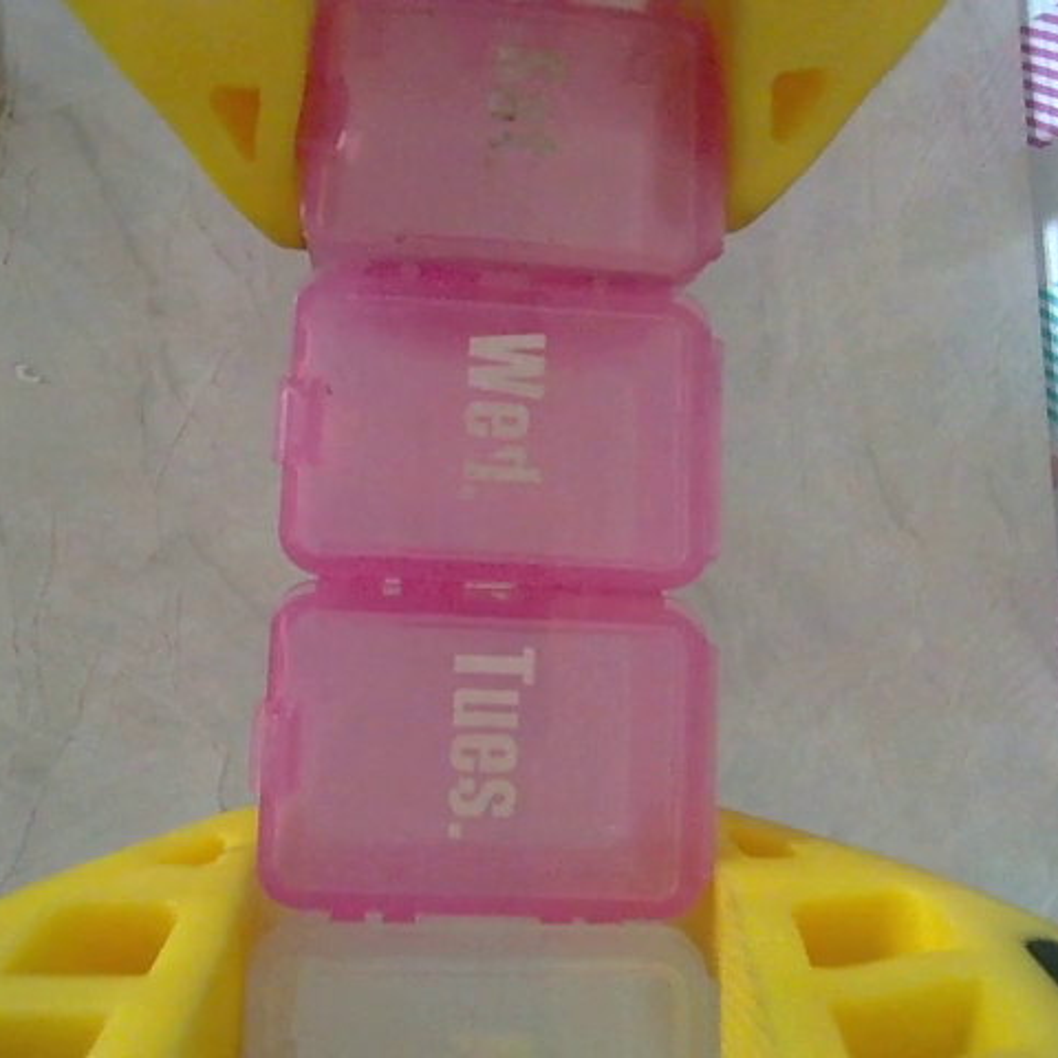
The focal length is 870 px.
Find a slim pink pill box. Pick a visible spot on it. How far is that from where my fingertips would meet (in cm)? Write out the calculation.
Where the fingertips would meet: at (442, 858), depth ≈ 9.3 cm
Slim pink pill box: at (474, 750), depth ≈ 7.3 cm
Forward = object depth − fingertip depth = 7.3 − 9.3 = -2.0 cm
Right of the fingertips ≈ 0.2 cm
Down from the fingertips ≈ -1.7 cm
Total distance = √(forward² + right² + down²) = √((-2.0)² + 0.2² + (-1.7)²) = 2.6 cm
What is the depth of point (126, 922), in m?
0.07
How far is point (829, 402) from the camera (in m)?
0.43
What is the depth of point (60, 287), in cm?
28.9
